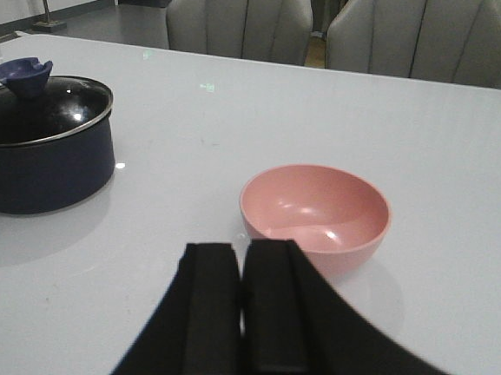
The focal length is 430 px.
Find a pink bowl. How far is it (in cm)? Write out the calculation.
Position in the image: (319, 206)
Edge pixels: (251, 178), (378, 246)
Apparent span = √((378 − 251)² + (246 − 178)²) = 144 px
Real span ≈ 13.5 cm
Distance = focal length × real span / apparent span = 430 × 13.5 / 144 = 40.3 cm
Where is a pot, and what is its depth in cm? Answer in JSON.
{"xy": [36, 151], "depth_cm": 42.2}
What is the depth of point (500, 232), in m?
0.449
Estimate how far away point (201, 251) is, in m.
0.109
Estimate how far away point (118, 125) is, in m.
0.655
